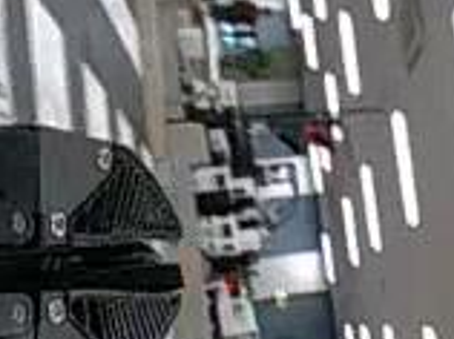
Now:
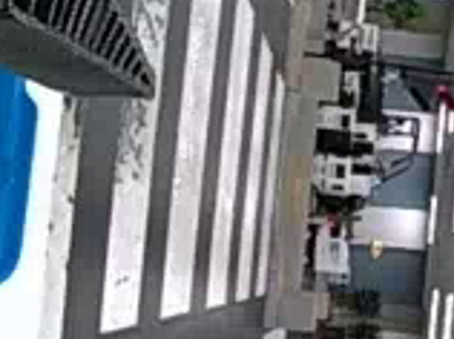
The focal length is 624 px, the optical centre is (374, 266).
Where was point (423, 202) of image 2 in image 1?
[316, 243]
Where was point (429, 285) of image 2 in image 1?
[340, 323]
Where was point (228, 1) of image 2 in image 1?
[73, 83]
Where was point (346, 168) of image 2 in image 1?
[232, 226]
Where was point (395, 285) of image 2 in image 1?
[306, 331]
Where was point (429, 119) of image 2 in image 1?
[303, 161]
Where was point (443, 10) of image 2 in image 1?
[292, 54]
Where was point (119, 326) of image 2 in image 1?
out of view
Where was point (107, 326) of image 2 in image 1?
out of view
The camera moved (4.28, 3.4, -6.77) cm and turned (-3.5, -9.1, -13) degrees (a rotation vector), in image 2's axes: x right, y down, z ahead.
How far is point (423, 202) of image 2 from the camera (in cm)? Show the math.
In image 1: (316, 243)
Lens distortion: small
Corrected for the turn = (316, 243) rotated by (3.5, 9.1, 13) degrees = (425, 204)
Shift in x = 425 - 423 = 2 px, too small to triangulate
Depth by eye ~ 1028.3 cm
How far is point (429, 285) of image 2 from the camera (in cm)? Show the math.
In image 1: (340, 323)
Lens distortion: small
Corrected for the turn = (340, 323) rotated by (3.5, 9.1, 13) degrees = (431, 287)
Shift in x = 431 - 429 = 2 px, too small to triangulate
Depth by eye ~ 1031.7 cm
